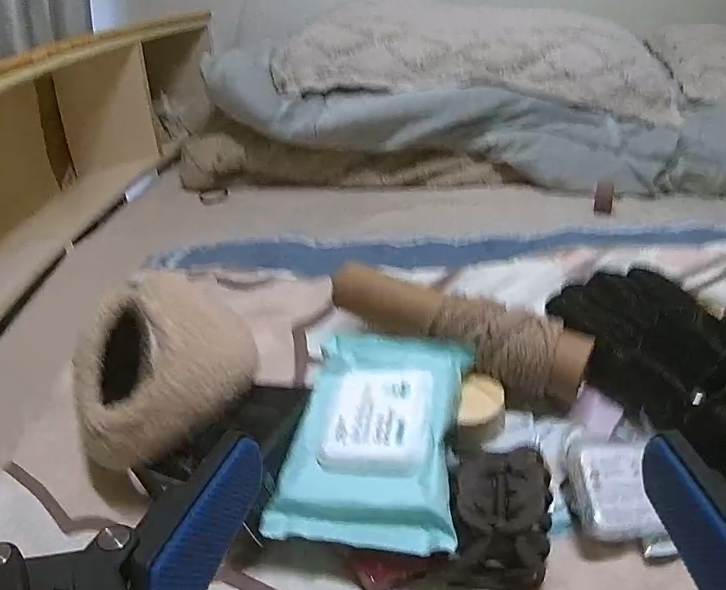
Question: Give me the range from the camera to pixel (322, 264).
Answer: The range from the camera to pixel (322, 264) is 0.512 m.

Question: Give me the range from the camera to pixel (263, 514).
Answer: The range from the camera to pixel (263, 514) is 0.239 m.

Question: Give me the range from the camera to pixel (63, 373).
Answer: The range from the camera to pixel (63, 373) is 0.370 m.

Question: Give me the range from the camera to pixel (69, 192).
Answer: The range from the camera to pixel (69, 192) is 0.823 m.

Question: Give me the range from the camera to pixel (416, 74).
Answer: The range from the camera to pixel (416, 74) is 0.672 m.

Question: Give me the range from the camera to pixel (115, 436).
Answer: The range from the camera to pixel (115, 436) is 0.246 m.

